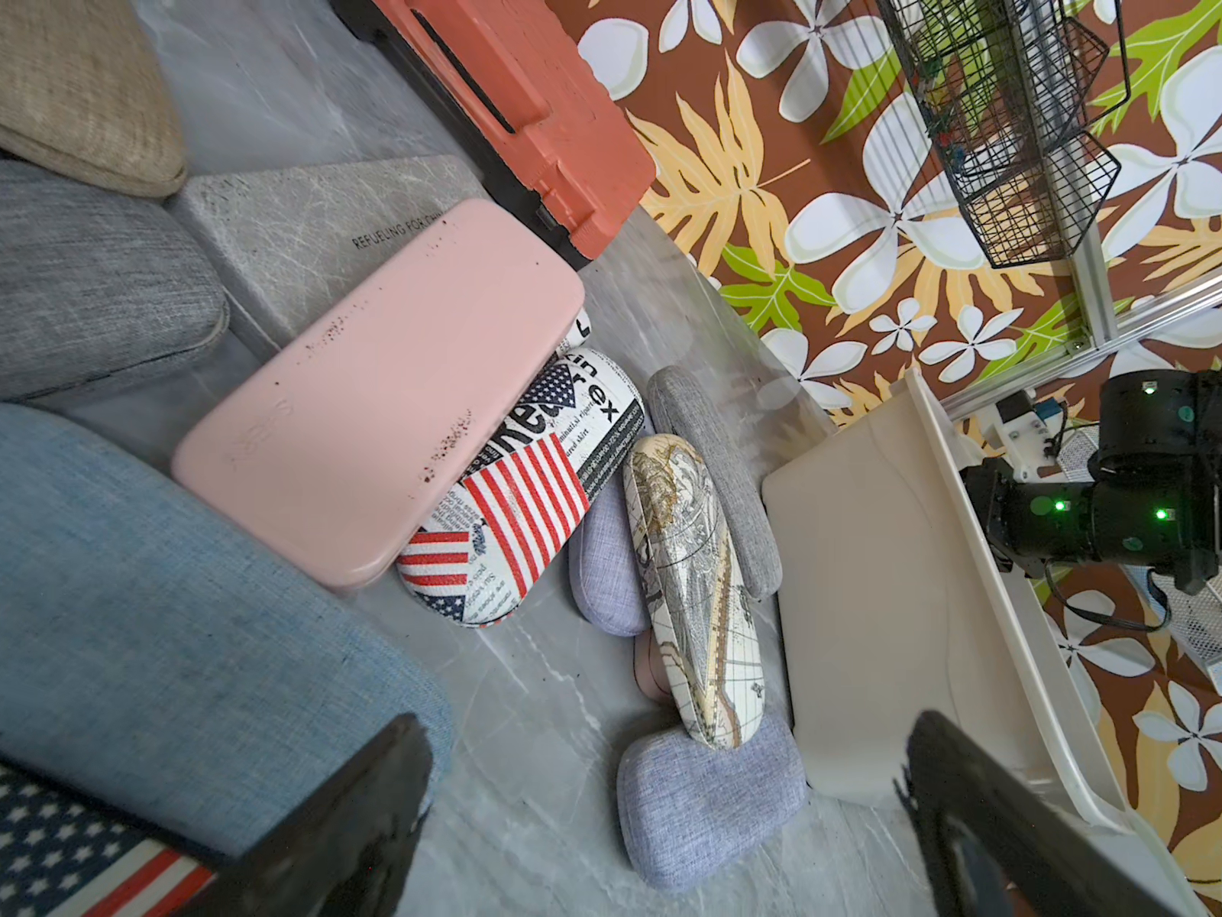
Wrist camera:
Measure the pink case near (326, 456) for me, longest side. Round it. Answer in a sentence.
I'd say 16 cm.

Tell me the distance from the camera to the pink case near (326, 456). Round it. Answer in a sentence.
The pink case near (326, 456) sits about 17 cm away.

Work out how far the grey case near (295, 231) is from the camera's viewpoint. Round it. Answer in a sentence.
I'd say 21 cm.

